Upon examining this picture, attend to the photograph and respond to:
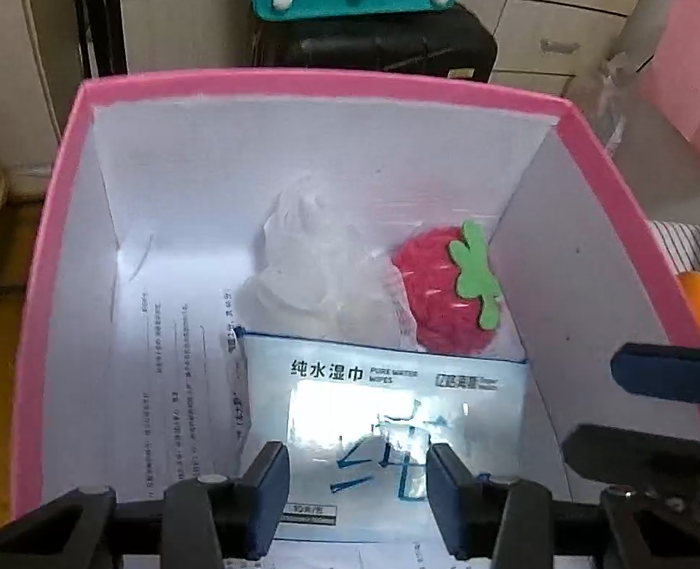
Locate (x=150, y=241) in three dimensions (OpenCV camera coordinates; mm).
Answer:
(-94, -21, 246)

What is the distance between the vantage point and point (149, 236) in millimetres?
244

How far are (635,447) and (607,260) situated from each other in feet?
0.341

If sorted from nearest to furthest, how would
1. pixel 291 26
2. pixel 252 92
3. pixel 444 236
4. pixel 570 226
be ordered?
pixel 252 92 < pixel 570 226 < pixel 444 236 < pixel 291 26

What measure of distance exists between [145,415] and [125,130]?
11.7 centimetres

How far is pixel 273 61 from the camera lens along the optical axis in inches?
26.70

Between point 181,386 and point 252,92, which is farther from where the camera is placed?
point 181,386

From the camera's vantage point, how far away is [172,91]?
0.186 m

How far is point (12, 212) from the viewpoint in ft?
3.408

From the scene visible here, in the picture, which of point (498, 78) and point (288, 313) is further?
point (498, 78)

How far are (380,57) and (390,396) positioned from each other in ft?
2.054

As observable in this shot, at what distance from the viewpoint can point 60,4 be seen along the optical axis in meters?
0.832

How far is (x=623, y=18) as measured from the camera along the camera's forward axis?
100.7 cm

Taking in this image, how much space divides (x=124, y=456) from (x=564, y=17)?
1139 millimetres

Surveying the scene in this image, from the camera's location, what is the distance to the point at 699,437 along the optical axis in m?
0.152

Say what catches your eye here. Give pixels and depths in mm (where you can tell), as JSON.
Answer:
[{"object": "black suitcase", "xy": [385, 44], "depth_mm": 689}, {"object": "pink box", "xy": [318, 79], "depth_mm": 196}, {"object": "red plush strawberry", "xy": [436, 302], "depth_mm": 238}, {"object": "clear plastic bag", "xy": [304, 273]}]

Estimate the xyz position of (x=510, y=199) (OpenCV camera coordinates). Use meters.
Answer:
(0.080, -0.044, 0.264)

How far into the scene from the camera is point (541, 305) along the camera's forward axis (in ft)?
0.808
